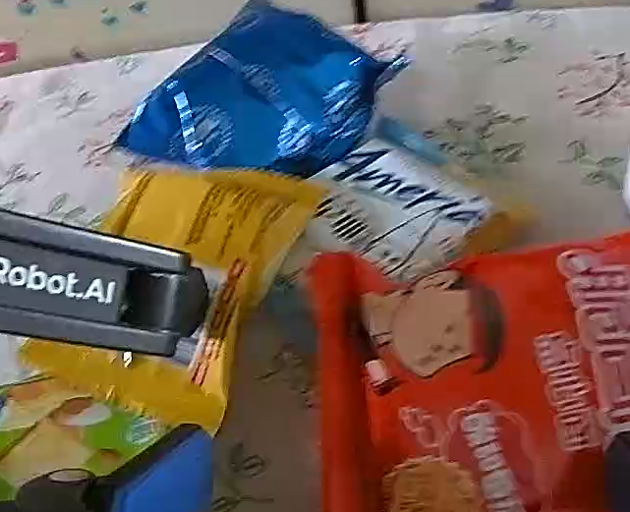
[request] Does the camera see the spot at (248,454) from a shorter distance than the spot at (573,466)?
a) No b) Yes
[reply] a)
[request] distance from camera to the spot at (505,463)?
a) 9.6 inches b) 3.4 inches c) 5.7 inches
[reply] c)
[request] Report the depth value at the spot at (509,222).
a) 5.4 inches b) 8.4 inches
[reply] b)
